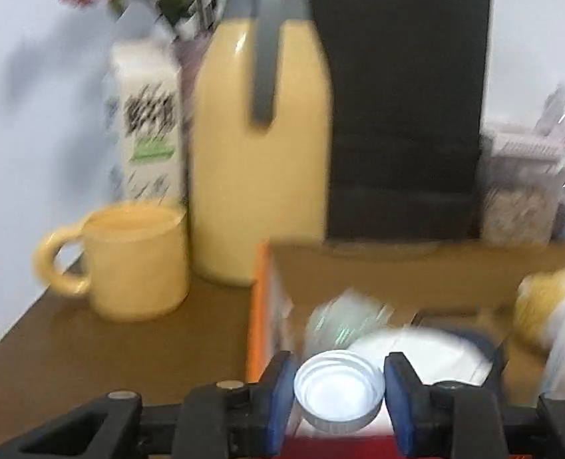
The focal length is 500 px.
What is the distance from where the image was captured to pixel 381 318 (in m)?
0.316

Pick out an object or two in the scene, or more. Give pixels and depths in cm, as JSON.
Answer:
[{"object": "yellow mug", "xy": [131, 259], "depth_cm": 39.8}]

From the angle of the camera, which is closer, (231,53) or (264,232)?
(231,53)

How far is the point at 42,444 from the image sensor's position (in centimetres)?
8.0

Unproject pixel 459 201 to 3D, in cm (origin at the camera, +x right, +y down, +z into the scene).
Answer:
(21.8, -3.5, 58.7)

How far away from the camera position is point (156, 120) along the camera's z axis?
1.748 ft

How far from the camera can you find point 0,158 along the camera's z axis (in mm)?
731

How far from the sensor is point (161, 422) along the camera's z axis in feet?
0.325

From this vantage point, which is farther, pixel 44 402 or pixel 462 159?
pixel 462 159

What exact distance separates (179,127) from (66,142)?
0.910ft

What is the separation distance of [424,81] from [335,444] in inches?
18.69

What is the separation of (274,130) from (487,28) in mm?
297

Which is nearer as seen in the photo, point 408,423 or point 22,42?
point 408,423

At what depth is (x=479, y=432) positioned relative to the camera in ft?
0.259

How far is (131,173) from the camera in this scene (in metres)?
0.537

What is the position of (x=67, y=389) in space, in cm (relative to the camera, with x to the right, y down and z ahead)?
(-15.6, 11.2, 31.9)

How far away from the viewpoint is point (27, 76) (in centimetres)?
68.7
